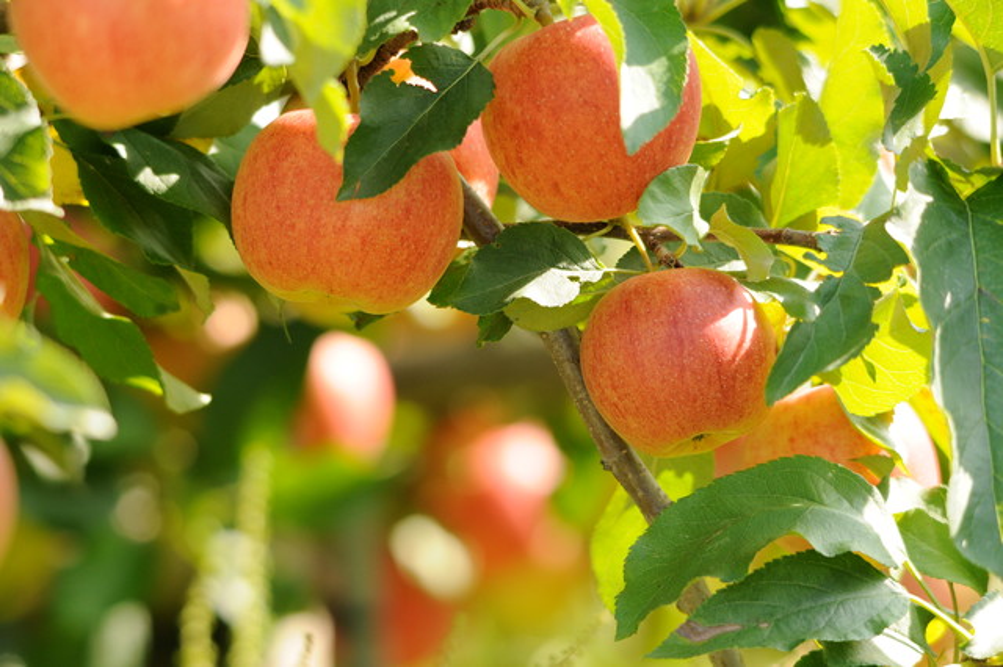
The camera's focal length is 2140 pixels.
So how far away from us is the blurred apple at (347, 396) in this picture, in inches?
50.7 in
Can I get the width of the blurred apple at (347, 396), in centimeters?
7.4 cm
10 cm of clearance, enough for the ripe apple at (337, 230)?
yes
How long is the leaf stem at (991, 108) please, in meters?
0.043 m
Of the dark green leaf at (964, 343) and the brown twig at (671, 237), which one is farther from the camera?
the brown twig
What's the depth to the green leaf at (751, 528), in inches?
27.8 in
